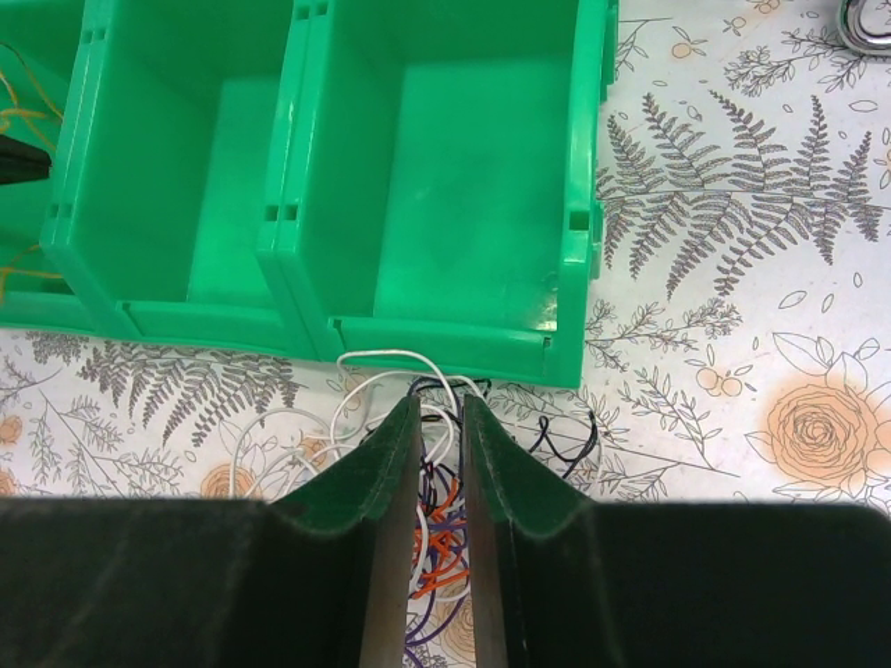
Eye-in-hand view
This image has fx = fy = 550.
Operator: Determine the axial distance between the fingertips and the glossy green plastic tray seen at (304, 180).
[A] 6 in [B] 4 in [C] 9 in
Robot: B
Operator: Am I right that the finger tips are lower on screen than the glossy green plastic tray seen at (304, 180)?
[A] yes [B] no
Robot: A
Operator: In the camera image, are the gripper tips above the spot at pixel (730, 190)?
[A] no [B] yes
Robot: A
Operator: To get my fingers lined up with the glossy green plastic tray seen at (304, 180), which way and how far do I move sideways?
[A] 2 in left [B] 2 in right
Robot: A
